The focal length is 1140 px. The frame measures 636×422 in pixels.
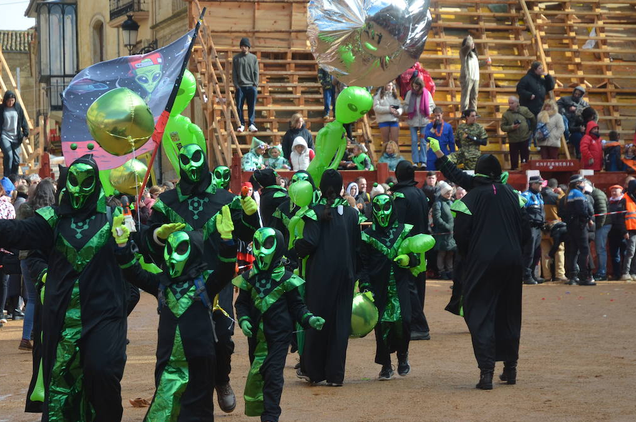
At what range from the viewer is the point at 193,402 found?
6618mm

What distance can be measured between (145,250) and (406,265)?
12.9 ft

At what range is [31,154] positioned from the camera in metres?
28.6

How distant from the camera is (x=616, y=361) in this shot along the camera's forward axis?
11.3m

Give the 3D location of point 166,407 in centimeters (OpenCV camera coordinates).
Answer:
(-87, 113, 651)

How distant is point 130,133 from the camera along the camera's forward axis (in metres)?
7.55

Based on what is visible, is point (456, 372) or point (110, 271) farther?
point (456, 372)

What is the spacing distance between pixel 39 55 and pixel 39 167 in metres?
17.3

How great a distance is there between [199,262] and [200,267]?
3 cm

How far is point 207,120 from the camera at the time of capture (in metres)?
23.7

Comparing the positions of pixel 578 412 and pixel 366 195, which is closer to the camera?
pixel 578 412

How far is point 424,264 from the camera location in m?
11.2

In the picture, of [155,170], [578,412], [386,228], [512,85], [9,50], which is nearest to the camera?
[578,412]

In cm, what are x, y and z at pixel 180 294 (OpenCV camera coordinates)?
(-82, 50, 674)

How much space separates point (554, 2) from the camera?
29.6 metres

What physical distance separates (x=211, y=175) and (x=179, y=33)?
2881cm

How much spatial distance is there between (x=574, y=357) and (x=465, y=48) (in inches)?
501

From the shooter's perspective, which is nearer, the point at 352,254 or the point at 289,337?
the point at 289,337

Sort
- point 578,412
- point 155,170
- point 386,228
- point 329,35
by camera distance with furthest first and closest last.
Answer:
point 155,170 → point 329,35 → point 386,228 → point 578,412

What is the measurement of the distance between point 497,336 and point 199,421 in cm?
383

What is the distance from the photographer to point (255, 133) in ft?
78.4

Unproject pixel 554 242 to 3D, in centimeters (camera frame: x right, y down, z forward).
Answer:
(421, 57, 2039)

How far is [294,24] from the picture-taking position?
29.5 m
